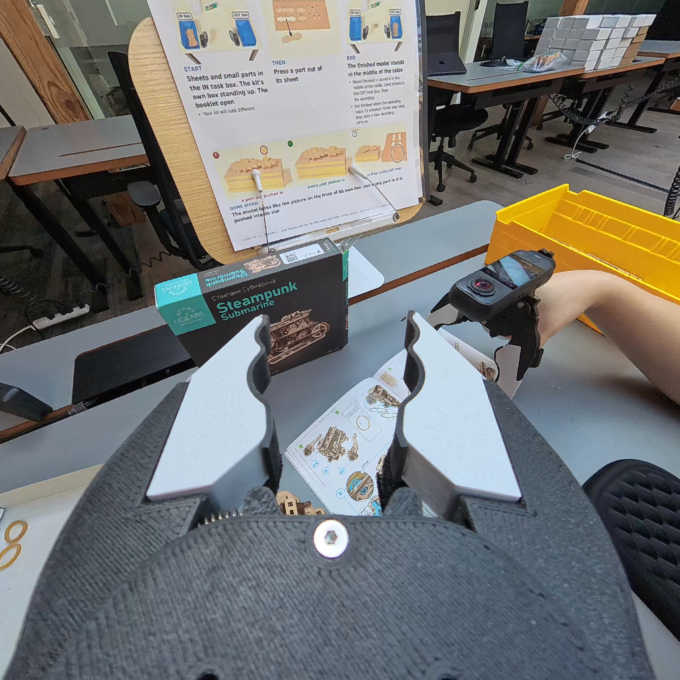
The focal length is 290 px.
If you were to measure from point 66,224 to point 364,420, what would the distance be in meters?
3.065

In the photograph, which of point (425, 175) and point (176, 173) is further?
point (425, 175)

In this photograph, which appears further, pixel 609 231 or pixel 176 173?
pixel 609 231

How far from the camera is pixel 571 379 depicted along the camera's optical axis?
0.396 metres

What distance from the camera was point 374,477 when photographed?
12.46 inches

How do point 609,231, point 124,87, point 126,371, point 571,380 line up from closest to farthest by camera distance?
point 571,380
point 126,371
point 609,231
point 124,87

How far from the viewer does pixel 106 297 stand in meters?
1.672

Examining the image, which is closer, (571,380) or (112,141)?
(571,380)

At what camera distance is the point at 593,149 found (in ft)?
10.089

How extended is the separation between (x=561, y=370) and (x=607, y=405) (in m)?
0.063

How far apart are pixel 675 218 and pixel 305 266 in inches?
128.16

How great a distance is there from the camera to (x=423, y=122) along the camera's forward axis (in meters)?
0.396

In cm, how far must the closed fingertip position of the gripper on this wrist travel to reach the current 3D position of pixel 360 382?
26.1

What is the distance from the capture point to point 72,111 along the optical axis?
1.733 meters

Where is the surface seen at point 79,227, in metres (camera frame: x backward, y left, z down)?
(-2.225, 2.029, -0.880)

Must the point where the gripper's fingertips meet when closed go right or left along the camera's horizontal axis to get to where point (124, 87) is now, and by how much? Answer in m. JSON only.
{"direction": "left", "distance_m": 0.560}

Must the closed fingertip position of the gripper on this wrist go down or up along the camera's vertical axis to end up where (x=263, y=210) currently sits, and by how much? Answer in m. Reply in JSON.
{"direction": "up", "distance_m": 0.145}

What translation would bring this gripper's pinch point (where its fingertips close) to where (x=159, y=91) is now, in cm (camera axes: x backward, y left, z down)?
(-12.5, 17.5, -22.8)

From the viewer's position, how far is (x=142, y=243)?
6.760ft

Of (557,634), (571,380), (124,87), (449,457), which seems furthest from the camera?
(124,87)

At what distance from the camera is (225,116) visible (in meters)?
0.304

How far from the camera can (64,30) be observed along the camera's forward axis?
2452 mm

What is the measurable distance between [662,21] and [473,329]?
27.477 ft

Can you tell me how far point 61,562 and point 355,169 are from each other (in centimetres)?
42.7

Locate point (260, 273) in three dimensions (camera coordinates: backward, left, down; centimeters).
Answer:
(-28.7, 8.0, -6.6)

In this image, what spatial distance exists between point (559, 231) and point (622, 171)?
11.068 feet

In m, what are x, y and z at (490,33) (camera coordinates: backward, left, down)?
(-4.219, -2.223, -4.528)
